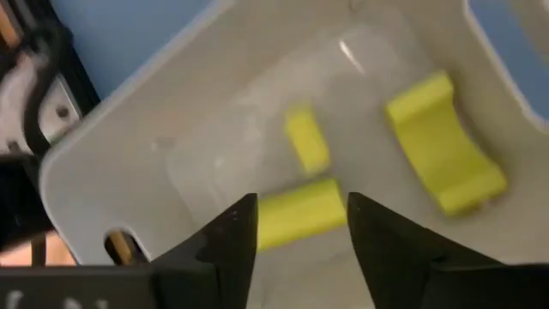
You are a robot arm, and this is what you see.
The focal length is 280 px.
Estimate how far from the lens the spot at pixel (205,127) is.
~185 millimetres
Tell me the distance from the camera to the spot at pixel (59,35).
~189 millimetres
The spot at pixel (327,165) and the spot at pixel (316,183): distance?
~14 millimetres
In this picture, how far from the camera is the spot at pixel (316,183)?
~174 millimetres
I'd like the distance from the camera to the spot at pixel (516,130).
~156 millimetres
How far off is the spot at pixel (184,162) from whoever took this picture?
~193 millimetres
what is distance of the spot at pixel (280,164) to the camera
~183 millimetres
